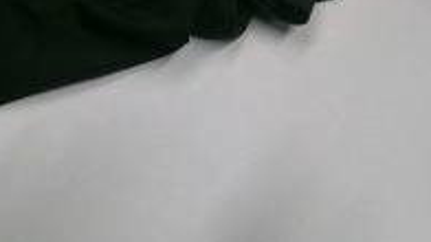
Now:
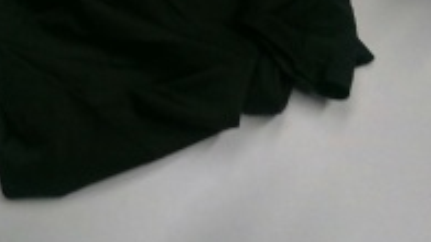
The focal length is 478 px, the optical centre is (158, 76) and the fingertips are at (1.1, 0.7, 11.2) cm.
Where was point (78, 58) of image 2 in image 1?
out of view
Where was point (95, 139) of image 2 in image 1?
[38, 49]
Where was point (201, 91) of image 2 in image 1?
[151, 6]
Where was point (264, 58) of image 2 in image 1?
out of view
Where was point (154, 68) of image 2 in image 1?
out of view
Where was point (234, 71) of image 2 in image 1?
out of view
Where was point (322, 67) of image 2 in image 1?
out of view
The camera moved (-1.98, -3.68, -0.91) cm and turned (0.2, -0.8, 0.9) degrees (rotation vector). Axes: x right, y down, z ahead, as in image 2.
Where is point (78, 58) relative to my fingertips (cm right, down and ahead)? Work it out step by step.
In image 1: out of view, so can't triangulate
Depth by eye ≈ 23.3 cm
Right of the camera = (x - centre x) * depth / focal length = (78 - 158) * 23.3 / 478 = -3.9 cm
Down from the camera = (y - centre y) * depth / focal length = (58 - 76) * 23.3 / 478 = -0.9 cm
From the fingertips = (right, down, depth) - fingertips = (-3.9, -0.9, 23.3) - (1.1, 0.7, 11.2) = (-5.0, -1.6, 12.1) cm
Would closing now pinch that exact spot? no
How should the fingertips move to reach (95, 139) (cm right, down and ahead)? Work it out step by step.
In image 1: (38, 49)
Lens distortion: small
Corrected for the turn = (38, 49) rotated by (-0.2, 0.8, -0.9) degrees = (45, 53)
Shift in y = 53 - 139 = -86 px
Pixels from centre = 53 - 76 = -23 px
Depth = (focal length * move down - pixels from centre * move ahead) / shift = (478 * (-3.68) - (-23) * (-0.91)) / (-86) = (-1759.04 - 20.93) / (-86) = -1779.97 / (-86) = 20.7 cm
Right of the camera = (x - centre x) * depth / focal length = (95 - 158) * 20.7 / 478 = -2.7 cm
Down from the camera = (y - centre y) * depth / focal length = (139 - 76) * 20.7 / 478 = 2.7 cm
From the fingertips = (right, down, depth) - fingertips = (-2.7, 2.7, 20.7) - (1.1, 0.7, 11.2) = (-3.8, 2.0, 9.5) cm
Would closing now pinch that exact spot? no
